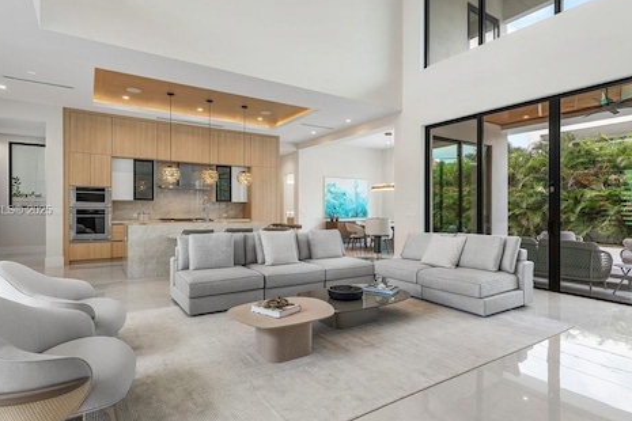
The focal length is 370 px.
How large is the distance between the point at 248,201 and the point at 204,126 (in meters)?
2.24

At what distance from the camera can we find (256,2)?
5690 millimetres

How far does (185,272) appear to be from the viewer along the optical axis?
14.7ft

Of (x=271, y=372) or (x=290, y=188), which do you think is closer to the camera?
(x=271, y=372)

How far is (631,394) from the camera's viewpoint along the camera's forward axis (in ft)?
8.06

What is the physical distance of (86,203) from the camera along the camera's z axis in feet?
25.7

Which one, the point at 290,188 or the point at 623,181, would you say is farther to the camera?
the point at 290,188

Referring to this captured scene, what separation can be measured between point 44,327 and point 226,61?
14.2 feet

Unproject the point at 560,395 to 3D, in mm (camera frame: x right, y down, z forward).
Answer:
(1620, 1229, 2440)

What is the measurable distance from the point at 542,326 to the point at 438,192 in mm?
3816

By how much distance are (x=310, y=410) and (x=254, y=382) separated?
21.4 inches

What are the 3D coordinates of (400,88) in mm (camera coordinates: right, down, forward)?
(1751, -2530, 7686)

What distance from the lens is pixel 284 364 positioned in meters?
2.92

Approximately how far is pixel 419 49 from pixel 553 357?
614 cm

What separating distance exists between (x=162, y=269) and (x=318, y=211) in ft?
21.0

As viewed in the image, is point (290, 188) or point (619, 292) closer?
point (619, 292)

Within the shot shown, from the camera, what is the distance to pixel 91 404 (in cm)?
185

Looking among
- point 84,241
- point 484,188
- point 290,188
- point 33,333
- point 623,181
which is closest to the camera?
point 33,333

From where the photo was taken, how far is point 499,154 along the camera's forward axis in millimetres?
6266

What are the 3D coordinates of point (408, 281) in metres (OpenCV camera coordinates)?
(1.25, 0.97, 5.01)

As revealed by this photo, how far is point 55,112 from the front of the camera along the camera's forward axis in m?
7.53

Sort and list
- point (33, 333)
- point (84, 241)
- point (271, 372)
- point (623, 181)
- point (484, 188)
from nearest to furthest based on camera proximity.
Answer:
point (33, 333) < point (271, 372) < point (623, 181) < point (484, 188) < point (84, 241)

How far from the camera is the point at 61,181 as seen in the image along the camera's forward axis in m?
7.54
